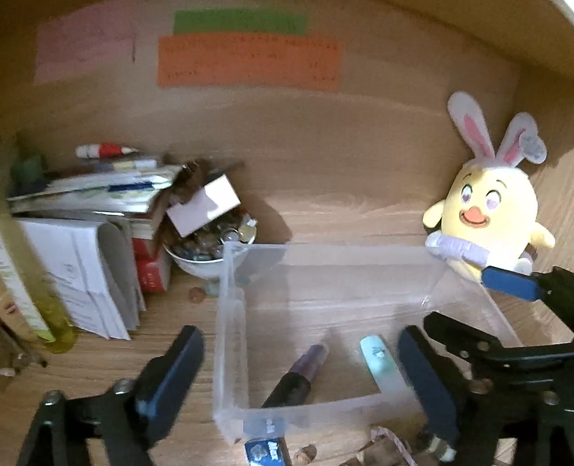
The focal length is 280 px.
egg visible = No.
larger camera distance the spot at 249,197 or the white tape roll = Can't see any white tape roll.
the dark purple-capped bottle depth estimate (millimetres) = 197
